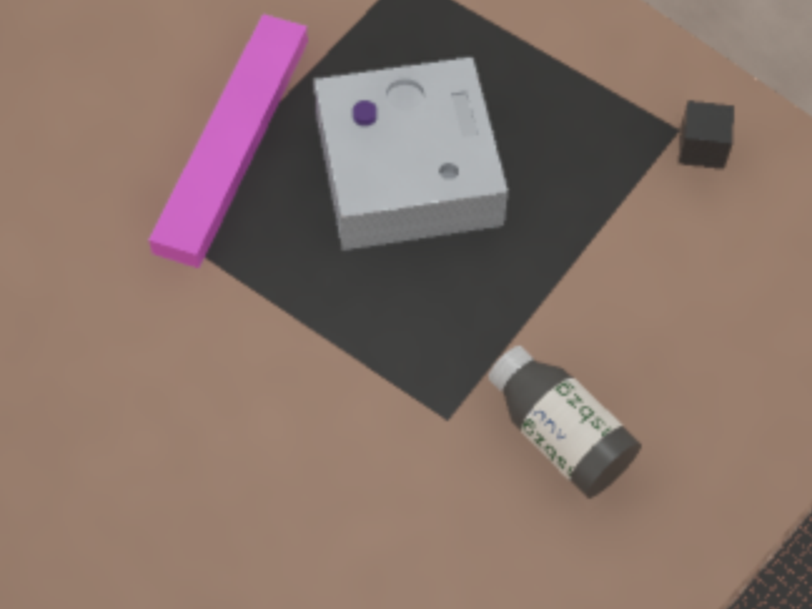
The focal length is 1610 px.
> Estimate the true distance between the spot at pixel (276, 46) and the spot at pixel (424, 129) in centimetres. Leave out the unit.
14
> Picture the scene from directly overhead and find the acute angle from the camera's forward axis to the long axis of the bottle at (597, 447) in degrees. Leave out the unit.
42
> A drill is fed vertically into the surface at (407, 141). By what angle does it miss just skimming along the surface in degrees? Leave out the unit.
90
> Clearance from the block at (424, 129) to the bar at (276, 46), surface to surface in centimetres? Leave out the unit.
3
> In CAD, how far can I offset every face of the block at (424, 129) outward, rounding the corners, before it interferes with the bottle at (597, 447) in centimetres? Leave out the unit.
11
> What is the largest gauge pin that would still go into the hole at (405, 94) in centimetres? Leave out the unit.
3
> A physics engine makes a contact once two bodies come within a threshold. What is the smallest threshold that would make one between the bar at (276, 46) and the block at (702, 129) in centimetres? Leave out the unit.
28
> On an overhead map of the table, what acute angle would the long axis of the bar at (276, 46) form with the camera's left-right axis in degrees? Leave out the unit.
71
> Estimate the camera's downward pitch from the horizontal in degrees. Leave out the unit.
61
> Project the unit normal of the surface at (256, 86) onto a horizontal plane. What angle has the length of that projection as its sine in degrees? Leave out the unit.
0
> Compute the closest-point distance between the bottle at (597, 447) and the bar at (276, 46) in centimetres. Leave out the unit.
21
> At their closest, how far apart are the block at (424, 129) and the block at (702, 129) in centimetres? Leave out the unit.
13
